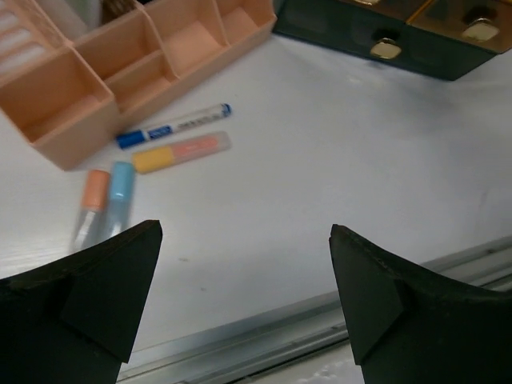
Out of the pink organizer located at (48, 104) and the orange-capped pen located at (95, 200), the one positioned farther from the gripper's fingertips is the pink organizer.
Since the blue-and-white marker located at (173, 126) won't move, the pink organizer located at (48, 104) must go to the right in the image to meet it.
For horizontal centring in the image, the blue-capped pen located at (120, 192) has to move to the right.
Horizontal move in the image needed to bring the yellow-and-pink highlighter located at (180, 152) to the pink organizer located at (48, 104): left.
